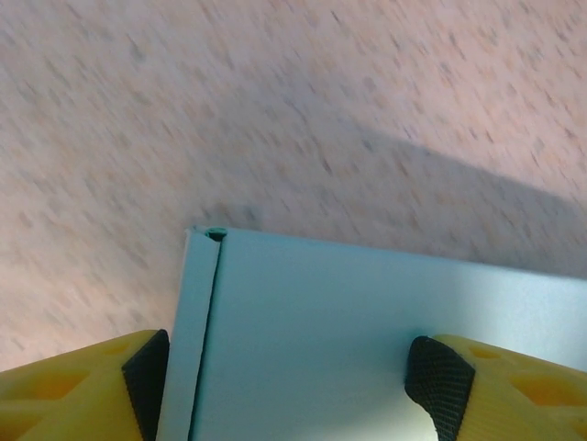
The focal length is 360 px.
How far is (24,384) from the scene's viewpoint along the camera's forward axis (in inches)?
2.56

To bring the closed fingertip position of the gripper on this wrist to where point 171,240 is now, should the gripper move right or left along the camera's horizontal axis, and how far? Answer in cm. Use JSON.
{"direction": "left", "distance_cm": 4.6}

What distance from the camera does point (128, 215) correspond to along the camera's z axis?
0.423ft

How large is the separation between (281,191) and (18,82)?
0.100 meters

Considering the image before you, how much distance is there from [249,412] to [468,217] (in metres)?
0.122

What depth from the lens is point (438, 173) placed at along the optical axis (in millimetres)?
154

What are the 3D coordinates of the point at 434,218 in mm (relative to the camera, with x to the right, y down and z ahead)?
(60, -1, 153)

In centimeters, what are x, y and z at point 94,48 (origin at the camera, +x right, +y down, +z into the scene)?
(-7.2, -6.2, 12.9)

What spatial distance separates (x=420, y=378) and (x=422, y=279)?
0.026 metres

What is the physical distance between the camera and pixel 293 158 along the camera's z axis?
0.464 ft

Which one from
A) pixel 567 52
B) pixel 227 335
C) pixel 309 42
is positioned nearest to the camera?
pixel 227 335

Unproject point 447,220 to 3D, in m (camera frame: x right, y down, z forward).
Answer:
(0.066, 0.000, 0.154)

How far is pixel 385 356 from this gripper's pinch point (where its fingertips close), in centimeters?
2.3

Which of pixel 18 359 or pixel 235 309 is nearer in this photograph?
pixel 235 309

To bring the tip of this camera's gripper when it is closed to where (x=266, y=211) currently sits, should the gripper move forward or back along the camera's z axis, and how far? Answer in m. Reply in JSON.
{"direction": "forward", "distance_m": 0.046}

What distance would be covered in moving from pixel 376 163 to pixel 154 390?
0.370ft

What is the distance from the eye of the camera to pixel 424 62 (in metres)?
0.154

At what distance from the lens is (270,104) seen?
14.0cm

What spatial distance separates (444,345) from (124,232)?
0.110 meters

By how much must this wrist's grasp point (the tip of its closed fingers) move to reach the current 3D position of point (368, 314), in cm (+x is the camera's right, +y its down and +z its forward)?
(1.8, -1.0, 0.0)

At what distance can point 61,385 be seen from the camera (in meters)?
0.070

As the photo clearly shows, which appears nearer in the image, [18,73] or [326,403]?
[326,403]

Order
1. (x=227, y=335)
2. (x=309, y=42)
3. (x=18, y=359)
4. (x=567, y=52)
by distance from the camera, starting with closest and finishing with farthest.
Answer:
(x=227, y=335), (x=18, y=359), (x=309, y=42), (x=567, y=52)

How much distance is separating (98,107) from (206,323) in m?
0.095

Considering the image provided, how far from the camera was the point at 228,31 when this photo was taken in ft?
0.454

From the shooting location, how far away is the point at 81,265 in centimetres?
12.5

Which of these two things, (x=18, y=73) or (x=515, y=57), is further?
(x=515, y=57)
